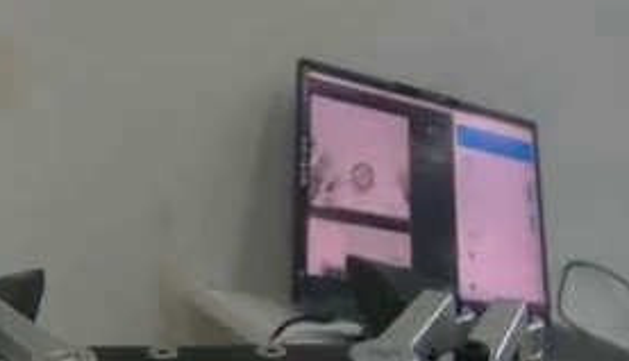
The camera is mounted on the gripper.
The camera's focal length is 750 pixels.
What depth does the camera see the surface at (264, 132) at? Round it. 82 cm.
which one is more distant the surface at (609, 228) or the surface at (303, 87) The surface at (609, 228).
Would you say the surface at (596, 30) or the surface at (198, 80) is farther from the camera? The surface at (596, 30).
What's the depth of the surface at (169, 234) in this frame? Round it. 76 cm.
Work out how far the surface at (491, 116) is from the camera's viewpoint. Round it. 96 cm.
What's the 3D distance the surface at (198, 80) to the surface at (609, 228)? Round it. 64 cm.
